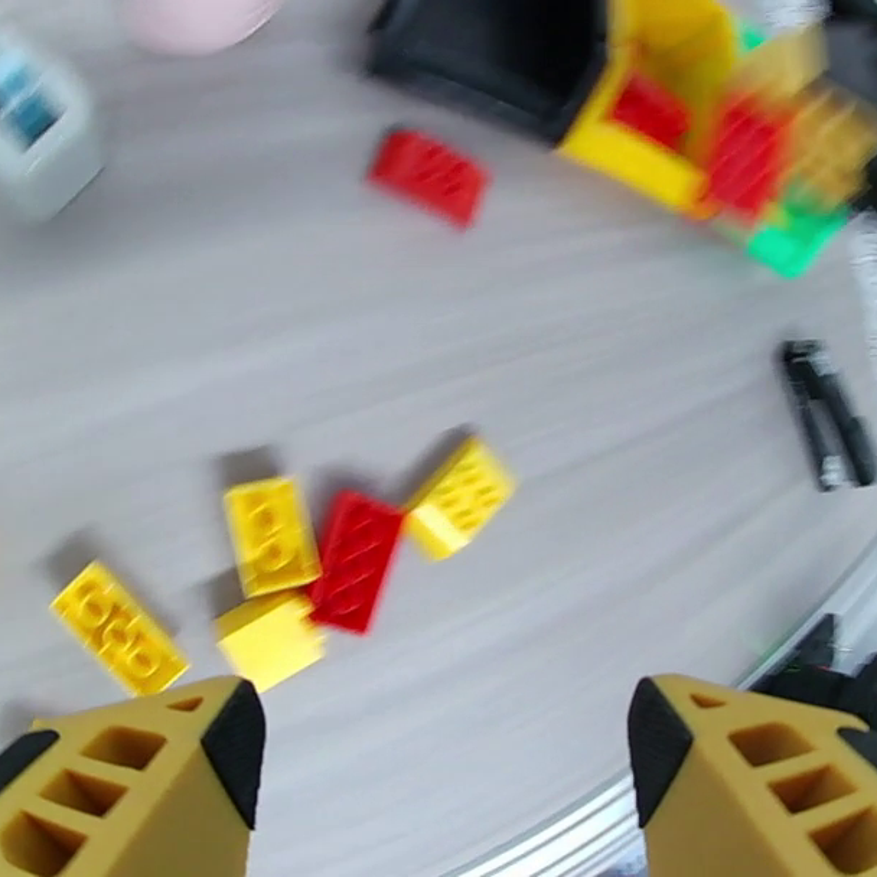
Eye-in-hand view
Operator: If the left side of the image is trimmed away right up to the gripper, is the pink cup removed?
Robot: yes
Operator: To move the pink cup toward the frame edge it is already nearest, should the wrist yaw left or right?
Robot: right
